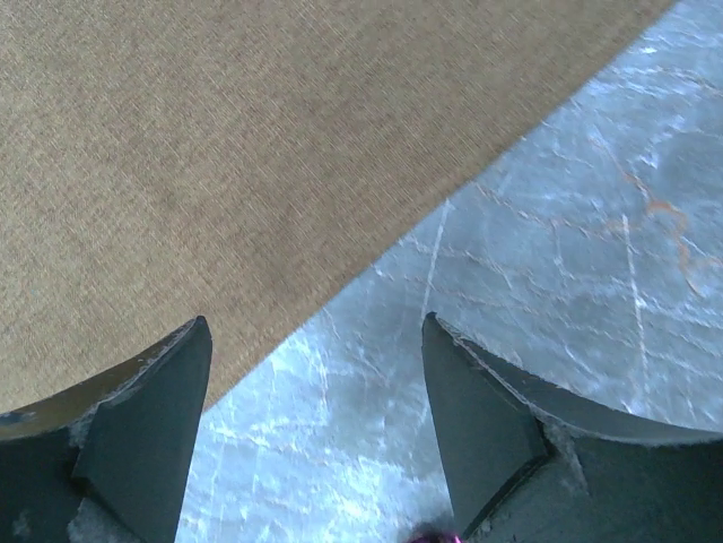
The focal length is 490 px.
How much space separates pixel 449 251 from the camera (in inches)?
8.38

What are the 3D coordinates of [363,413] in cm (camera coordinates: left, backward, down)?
(0.0, -21.9, 6.3)

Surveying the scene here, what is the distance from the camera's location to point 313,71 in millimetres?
214

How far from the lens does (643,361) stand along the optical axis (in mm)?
209

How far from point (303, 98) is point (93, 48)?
4.19 inches

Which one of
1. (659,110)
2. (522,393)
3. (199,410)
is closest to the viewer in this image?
(522,393)

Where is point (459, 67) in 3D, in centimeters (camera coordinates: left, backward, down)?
(-4.1, -20.9, -8.6)

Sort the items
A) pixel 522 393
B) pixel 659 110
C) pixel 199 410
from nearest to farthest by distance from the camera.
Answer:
pixel 522 393 < pixel 199 410 < pixel 659 110

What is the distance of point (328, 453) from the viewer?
221mm

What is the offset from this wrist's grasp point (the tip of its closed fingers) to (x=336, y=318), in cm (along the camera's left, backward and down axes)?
(-0.3, -6.9, 0.4)

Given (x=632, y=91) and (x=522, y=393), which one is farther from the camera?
(x=632, y=91)

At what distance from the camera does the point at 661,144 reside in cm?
20.5

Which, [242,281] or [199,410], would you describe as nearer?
[199,410]

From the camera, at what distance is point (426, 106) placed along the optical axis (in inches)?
8.31

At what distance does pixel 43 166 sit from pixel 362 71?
16.1 cm

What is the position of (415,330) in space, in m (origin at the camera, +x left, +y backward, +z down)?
(-0.023, -0.215, 0.026)

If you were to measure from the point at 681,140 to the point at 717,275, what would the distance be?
0.055m

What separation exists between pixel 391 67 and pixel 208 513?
0.221 m

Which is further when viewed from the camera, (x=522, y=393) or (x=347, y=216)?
(x=347, y=216)

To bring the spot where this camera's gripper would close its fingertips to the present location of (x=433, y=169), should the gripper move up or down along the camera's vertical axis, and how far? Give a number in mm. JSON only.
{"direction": "up", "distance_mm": 61}

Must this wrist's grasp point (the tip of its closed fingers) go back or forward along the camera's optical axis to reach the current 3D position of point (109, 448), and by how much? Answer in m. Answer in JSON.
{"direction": "back", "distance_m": 0.075}

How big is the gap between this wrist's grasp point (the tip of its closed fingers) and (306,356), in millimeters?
75

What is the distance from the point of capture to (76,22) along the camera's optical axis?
22.2 cm

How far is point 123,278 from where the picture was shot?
0.739ft

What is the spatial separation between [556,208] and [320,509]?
0.168 metres

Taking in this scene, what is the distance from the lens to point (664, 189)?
0.205m

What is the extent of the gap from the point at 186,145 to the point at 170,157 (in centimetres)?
1.0
